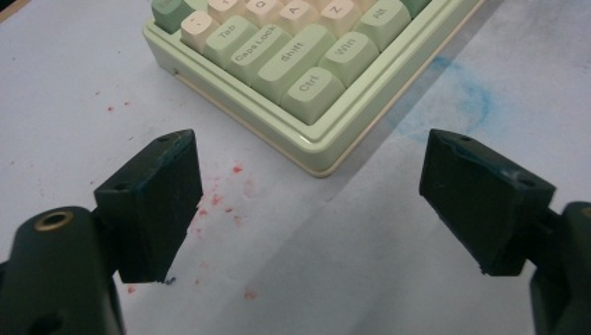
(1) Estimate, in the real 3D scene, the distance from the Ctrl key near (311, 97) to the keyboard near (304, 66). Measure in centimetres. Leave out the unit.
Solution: 1.9
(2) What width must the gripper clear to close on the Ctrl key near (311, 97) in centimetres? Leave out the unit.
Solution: 2.2
